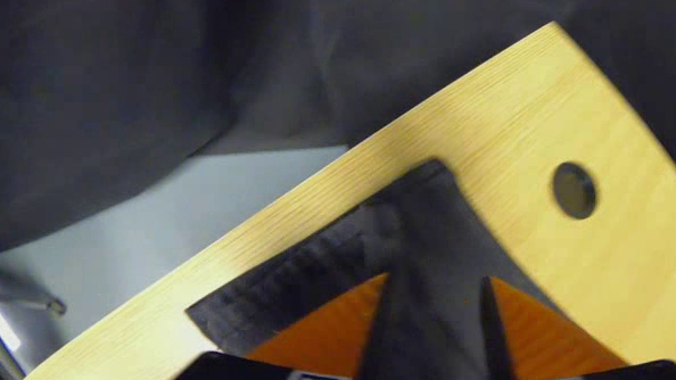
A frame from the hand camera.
(1) Quick one: depth of the spot at (347,314)? Round it.
Solution: 5 inches.
(2) How far away from the viewer does the spot at (500,121) sit? Round it.
Solution: 11 inches from the camera.
(3) does the camera sit more than 20 inches from the spot at (422,303)
Solution: no
(4) Can you estimate how far the spot at (336,172) is from the spot at (347,314)? Round it.
Solution: Around 6 inches.
(5) how far is the spot at (486,262) from the spot at (500,121) in real life
Round it.
Solution: ~5 inches
(6) I want to know how far the spot at (256,283) is from the camera. Round it.
Solution: 9 inches, roughly.
(7) Given 25 inches, is the spot at (486,262) nearer the camera than that?
Solution: yes
